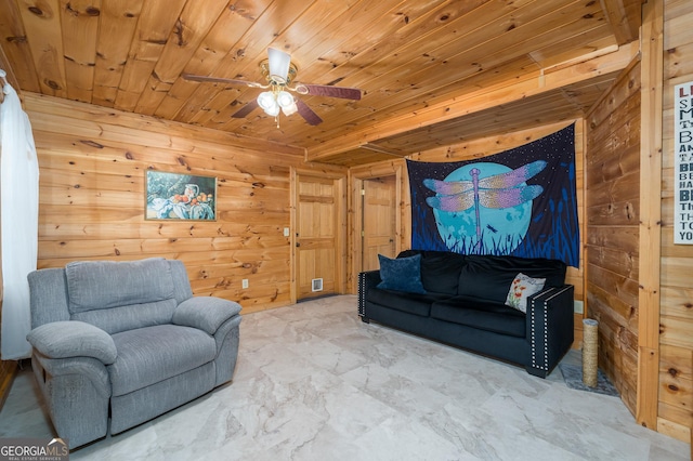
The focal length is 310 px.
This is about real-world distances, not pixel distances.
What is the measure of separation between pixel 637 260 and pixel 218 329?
2.74 m

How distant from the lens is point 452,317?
290cm

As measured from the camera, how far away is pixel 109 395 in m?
1.68

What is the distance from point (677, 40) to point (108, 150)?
4.52 meters

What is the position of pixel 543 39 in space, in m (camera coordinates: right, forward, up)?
(1.24, 1.96, 1.21)

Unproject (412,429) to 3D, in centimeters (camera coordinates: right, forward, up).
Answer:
(38, 181, -116)

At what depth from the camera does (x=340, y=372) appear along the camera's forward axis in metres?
2.49

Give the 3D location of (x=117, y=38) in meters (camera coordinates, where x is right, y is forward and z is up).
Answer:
(-1.47, 1.98, 1.23)

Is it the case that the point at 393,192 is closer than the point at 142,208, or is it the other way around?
the point at 142,208

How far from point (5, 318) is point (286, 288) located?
282cm

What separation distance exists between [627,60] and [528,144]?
1270 mm

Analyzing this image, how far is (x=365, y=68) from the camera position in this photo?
2.32 m

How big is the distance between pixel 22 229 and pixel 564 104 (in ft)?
14.6

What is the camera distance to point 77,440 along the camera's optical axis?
62.8 inches

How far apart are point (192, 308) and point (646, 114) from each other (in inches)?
125

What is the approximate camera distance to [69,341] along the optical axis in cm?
157

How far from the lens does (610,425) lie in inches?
71.5

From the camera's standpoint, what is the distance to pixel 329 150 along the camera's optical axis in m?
4.32

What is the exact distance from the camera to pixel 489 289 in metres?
3.14

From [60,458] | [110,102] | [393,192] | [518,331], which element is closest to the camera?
[60,458]

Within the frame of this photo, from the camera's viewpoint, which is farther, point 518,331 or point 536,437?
point 518,331

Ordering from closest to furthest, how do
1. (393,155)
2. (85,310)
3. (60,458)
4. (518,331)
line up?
(60,458) < (85,310) < (518,331) < (393,155)

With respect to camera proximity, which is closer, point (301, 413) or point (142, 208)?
point (301, 413)
